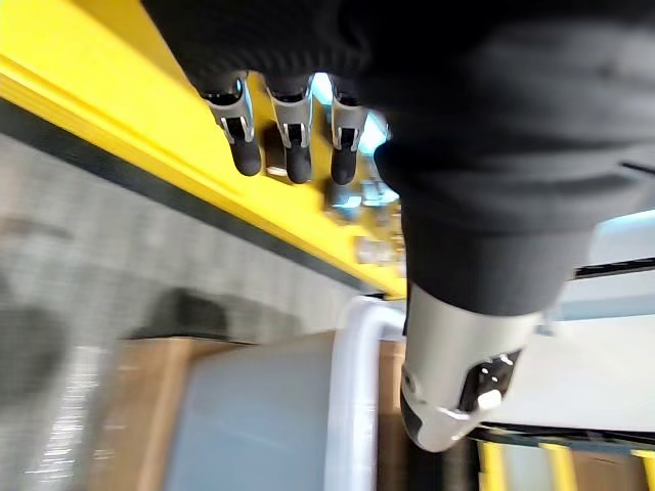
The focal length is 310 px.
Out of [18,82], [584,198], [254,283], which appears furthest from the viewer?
[254,283]

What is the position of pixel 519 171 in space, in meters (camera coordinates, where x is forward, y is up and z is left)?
(0.052, 0.014, -0.031)

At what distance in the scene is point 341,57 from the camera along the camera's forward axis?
0.056 metres

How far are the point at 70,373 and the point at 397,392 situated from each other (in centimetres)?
44.6

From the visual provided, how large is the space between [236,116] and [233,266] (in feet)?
1.997

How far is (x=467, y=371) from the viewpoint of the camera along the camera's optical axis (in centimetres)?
8.2

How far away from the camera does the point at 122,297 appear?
49.5cm

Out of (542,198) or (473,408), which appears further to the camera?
(473,408)

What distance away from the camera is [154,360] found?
0.479m

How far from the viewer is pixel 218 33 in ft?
0.202

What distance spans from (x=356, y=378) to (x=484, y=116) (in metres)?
0.282

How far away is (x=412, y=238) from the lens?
0.073 m

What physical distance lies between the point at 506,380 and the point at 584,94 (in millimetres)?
69

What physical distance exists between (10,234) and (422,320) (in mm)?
562

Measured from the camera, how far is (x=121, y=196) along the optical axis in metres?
0.530

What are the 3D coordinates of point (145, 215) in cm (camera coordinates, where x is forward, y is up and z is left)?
(55.9, 7.0, 34.5)

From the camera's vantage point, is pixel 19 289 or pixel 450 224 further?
pixel 19 289

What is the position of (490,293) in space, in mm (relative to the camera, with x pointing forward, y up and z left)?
(67, -8, -34)

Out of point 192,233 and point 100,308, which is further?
point 192,233

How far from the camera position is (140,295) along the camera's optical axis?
52.0 centimetres

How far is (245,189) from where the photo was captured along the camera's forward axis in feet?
1.659

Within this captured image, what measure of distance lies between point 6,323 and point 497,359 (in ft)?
1.823

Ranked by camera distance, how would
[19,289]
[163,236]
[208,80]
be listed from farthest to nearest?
[163,236] → [19,289] → [208,80]
